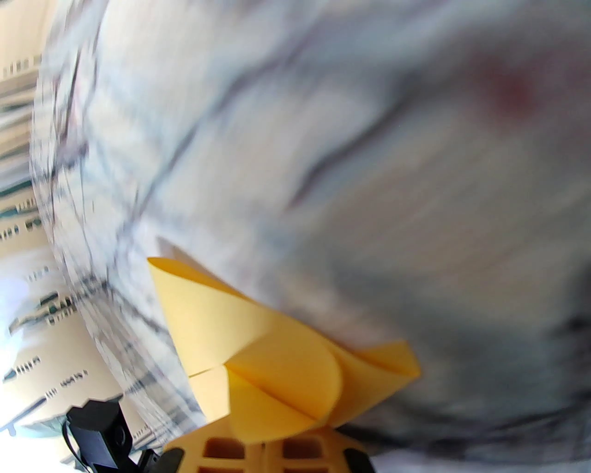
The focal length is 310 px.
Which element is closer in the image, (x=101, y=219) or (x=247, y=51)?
(x=247, y=51)

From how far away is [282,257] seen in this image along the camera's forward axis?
6.2cm

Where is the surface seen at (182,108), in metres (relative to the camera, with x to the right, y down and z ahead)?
(-0.020, -0.030, 0.065)

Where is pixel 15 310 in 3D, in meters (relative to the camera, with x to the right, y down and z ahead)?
(-0.547, 0.155, 0.480)

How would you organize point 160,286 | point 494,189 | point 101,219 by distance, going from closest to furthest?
1. point 494,189
2. point 160,286
3. point 101,219

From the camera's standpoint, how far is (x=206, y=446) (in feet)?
0.200

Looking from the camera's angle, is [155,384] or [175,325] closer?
[175,325]

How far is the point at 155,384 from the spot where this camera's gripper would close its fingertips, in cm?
17.5

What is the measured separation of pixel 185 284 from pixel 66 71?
5.54 inches

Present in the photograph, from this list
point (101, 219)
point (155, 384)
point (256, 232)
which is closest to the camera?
point (256, 232)

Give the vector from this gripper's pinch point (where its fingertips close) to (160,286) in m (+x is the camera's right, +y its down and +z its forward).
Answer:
(-0.039, -0.033, 0.013)

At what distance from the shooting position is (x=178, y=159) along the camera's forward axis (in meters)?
0.074

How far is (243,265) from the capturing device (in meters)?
0.072

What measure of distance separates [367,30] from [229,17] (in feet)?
0.092

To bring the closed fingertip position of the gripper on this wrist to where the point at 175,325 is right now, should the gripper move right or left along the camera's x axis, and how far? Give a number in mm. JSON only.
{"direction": "left", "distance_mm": 38}

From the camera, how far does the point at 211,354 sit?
10.2 cm

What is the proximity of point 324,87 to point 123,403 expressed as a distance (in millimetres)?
820

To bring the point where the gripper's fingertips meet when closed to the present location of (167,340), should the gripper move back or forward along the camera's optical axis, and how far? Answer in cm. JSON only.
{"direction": "forward", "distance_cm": 4.8}

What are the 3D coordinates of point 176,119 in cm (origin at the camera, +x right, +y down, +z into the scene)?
(-2.2, -2.9, 6.9)

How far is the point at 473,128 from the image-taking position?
2.9 centimetres

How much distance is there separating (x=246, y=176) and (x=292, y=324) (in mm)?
34

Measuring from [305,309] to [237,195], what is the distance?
2.8 centimetres

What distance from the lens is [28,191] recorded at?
51.8 cm

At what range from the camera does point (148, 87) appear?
72 mm

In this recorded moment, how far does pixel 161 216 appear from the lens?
91 millimetres

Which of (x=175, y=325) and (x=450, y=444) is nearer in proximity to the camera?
(x=450, y=444)

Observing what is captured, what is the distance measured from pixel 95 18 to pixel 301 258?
121 millimetres
